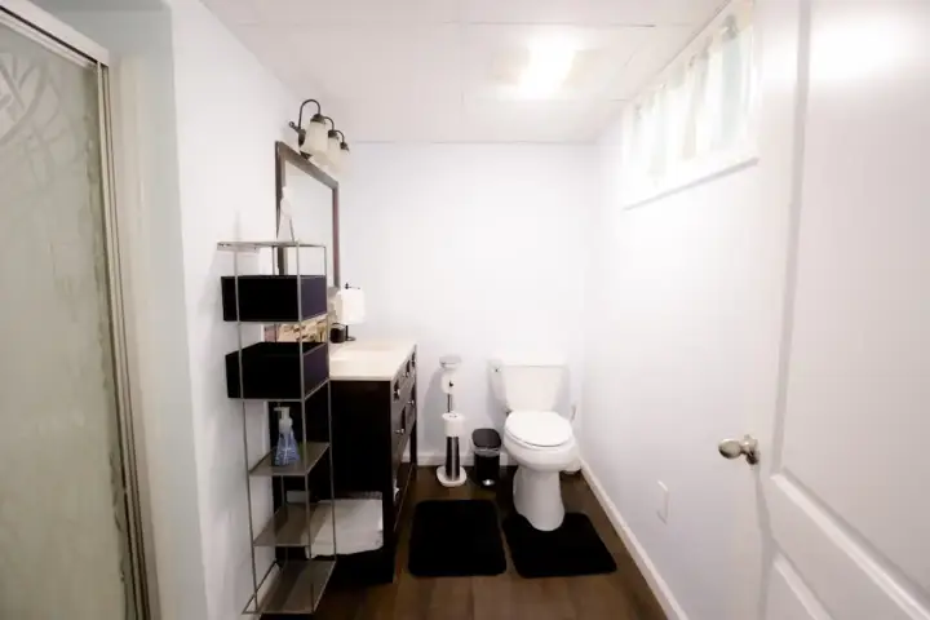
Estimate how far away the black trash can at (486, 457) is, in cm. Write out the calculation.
Edges: (486, 427), (486, 487)
Physical size ≈ 36.2 cm
Size in the image = 487 - 427 = 60 px
Focal length ≈ 460 px
Depth = focal length × physical size / size in the image = 460 × 36.2 / 60 = 277.5 cm
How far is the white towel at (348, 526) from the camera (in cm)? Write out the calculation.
Edges: (313, 527), (383, 527)
Physical size ≈ 30.9 cm
Size in the image = 383 - 313 = 70 px
Depth = focal length × physical size / size in the image = 460 × 30.9 / 70 = 203.1 cm
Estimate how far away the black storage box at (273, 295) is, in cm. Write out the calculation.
Edges: (222, 298), (327, 298)
Physical size ≈ 33.4 cm
Size in the image = 327 - 222 = 105 px
Depth = focal length × physical size / size in the image = 460 × 33.4 / 105 = 146.3 cm
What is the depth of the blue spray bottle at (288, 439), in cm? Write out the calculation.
Edges: (287, 406), (287, 465)
Physical size ≈ 21.2 cm
Size in the image = 465 - 406 = 59 px
Depth = focal length × physical size / size in the image = 460 × 21.2 / 59 = 165.3 cm
